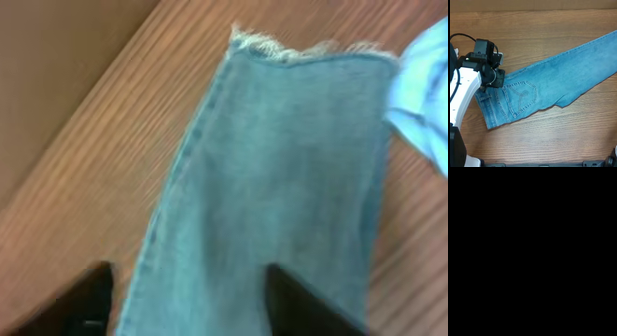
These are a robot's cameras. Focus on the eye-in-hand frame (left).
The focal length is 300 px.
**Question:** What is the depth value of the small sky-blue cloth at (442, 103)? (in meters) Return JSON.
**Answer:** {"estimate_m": 0.173}

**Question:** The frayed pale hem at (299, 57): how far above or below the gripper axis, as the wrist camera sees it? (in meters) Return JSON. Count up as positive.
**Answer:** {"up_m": 0.052}

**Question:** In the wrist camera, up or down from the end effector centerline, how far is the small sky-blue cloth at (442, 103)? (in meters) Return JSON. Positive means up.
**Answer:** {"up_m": 0.032}

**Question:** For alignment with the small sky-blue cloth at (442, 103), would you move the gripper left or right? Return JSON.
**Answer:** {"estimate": "right"}

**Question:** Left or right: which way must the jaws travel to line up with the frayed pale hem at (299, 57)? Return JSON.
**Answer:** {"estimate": "right"}

